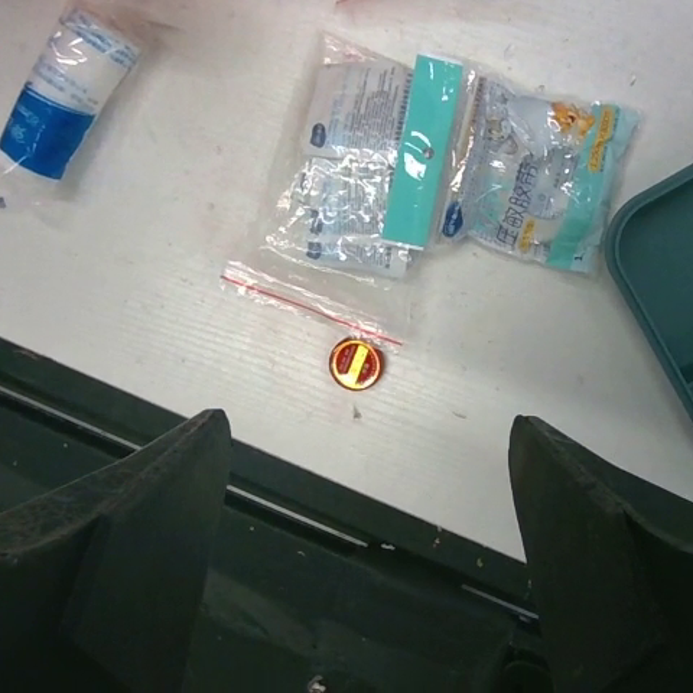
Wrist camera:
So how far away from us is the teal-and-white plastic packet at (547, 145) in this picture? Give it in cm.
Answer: ~25.6 cm
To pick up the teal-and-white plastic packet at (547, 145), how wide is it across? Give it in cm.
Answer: ~6.2 cm
